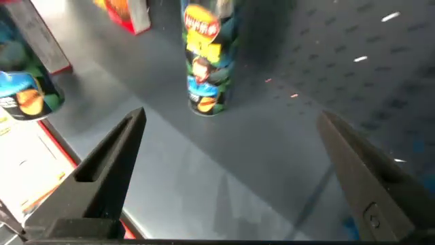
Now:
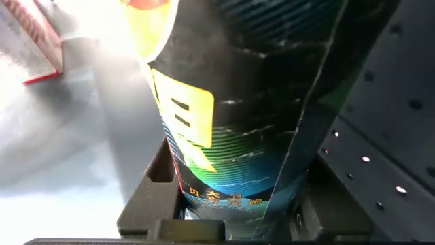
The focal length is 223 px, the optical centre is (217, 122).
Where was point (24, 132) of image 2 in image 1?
[74, 103]
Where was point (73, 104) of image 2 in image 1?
[95, 83]
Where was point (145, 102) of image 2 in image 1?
[144, 73]
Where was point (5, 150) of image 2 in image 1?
[69, 114]
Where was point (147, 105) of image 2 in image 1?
[146, 74]
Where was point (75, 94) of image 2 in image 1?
[92, 77]
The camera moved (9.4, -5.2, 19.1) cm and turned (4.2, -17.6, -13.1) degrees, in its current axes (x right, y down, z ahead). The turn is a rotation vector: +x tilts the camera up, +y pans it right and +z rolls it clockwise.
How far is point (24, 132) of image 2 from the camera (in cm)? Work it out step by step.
Same point in image 1: (74, 103)
Lens distortion: small
Corrected for the turn = (74, 103) rotated by (-4.2, 17.6, 13.1) degrees = (162, 100)
Disparity in x = 162 - 24 = 138 px
Pixels from centre = 162 - 217 = -55 px
Depth = (focal length * move right - pixels from centre * move ahead) / disparity = (223 * 9.4 - (-55) * 19.1) / 138 = (2096.2 - (-1050.5)) / 138 = 3146.7 / 138 = 22.8 cm
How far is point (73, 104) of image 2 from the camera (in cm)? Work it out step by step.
Same point in image 1: (95, 83)
Lens distortion: small
Corrected for the turn = (95, 83) rotated by (-4.2, 17.6, 13.1) degrees = (182, 86)
Disparity in x = 182 - 73 = 109 px
Pixels from centre = 182 - 217 = -35 px
Depth = (focal length * move right - pixels from centre * move ahead) / disparity = (223 * 9.4 - (-35) * 19.1) / 109 = (2096.2 - (-668.5)) / 109 = 2764.7 / 109 = 25.4 cm
